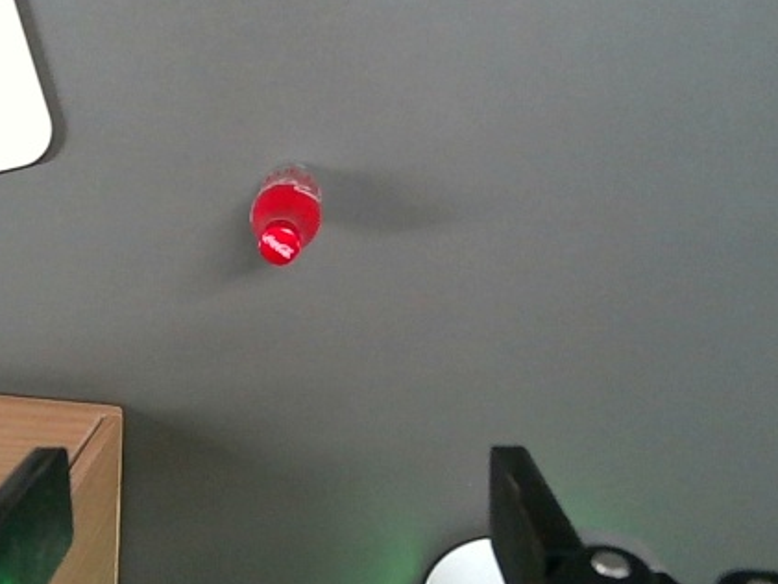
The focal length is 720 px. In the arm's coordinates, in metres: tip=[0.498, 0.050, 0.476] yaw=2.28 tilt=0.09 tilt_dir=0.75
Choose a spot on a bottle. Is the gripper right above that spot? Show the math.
Bottle: pixel (285, 209)
Spot straight below the gripper: (306, 159)
Offset right in the image ≈ -0.012 m
Offset up in the image ≈ -0.017 m
Image right, in the arm's axes = (cos(yaw), sin(yaw)) = (cos(2.28), sin(2.28)) = (-0.651, 0.759)
Image up, in the arm's axes = (-sin(yaw), cos(yaw)) = (-0.759, -0.651)
Move = offset right × image right + offset up × image up = -0.012 × (-0.651, 0.759) + (-0.017) × (-0.759, -0.651) = (0.021, 0.002) m
Target = tip + move = (0.498, 0.050) + (0.021, 0.002) = (0.519, 0.052) m
Length of the move = √(0.021² + 0.002²) = 0.021 m
Lined up (within 0.02 m)? 0.021 ≥ 0.02, so no
